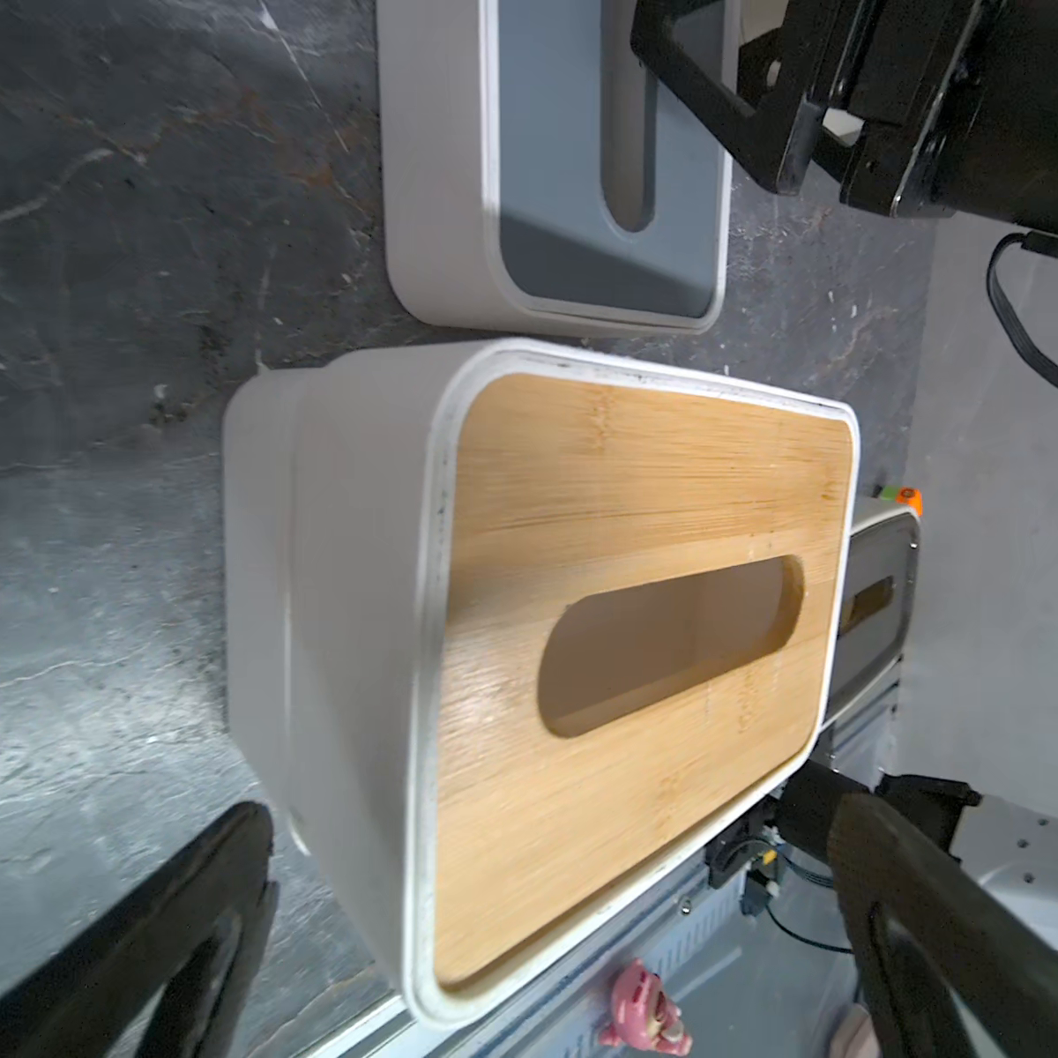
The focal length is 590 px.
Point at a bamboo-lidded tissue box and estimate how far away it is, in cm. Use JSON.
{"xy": [537, 538], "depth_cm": 11.2}
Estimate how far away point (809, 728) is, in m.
0.217
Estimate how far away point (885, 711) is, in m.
0.671
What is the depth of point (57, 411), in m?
0.150
